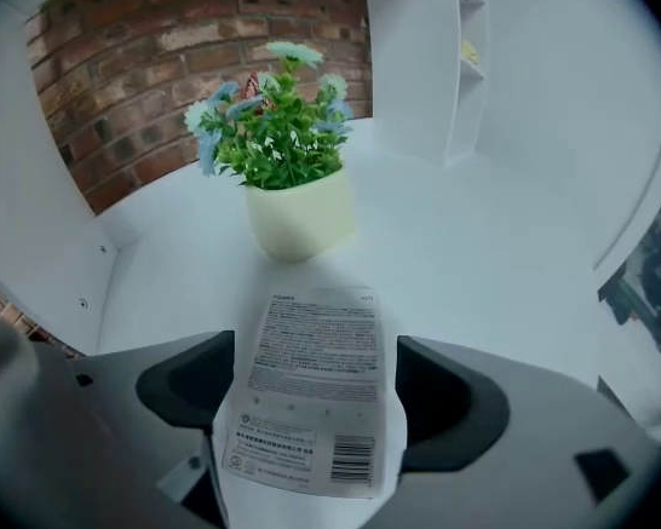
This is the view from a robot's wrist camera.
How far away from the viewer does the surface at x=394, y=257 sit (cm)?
18.7 cm
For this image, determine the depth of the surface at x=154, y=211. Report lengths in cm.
23.1 cm
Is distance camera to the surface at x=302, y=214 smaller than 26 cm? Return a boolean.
True
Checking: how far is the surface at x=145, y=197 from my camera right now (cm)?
22.3 cm
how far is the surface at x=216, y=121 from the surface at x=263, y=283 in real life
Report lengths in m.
0.159 m
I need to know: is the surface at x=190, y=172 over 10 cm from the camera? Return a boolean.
True
